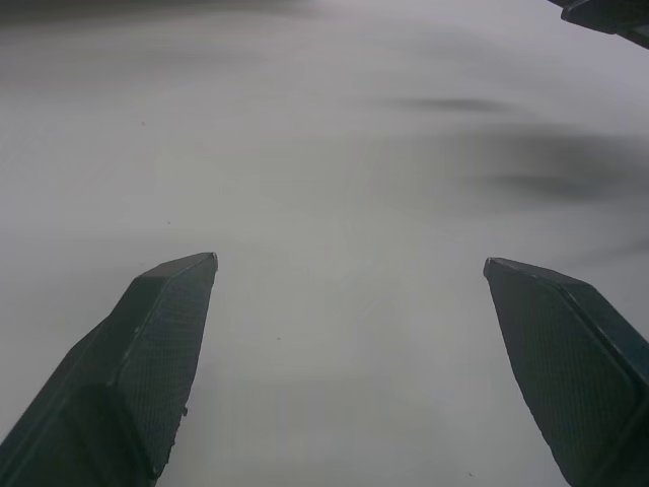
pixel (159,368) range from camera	6.8 centimetres
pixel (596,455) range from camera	6.2 centimetres
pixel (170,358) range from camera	7.2 centimetres
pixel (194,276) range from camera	8.5 centimetres
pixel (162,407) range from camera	6.8 centimetres
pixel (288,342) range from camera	10.6 centimetres
